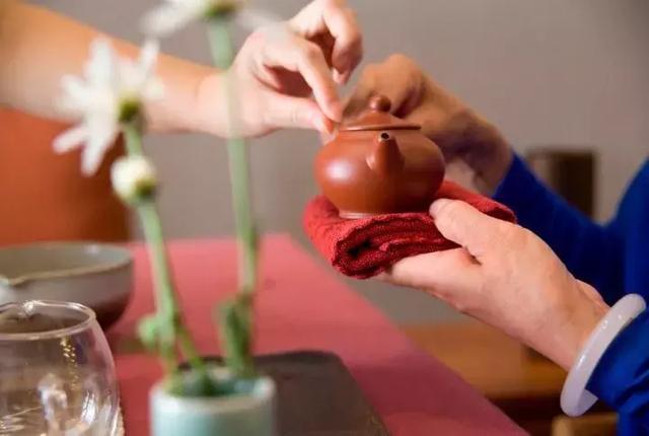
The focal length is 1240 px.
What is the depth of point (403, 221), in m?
0.792
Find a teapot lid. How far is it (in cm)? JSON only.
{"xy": [378, 118], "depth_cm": 83.7}
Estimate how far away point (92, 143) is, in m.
0.497
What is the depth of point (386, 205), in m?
0.817
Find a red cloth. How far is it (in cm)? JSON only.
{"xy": [385, 233], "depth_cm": 78.6}
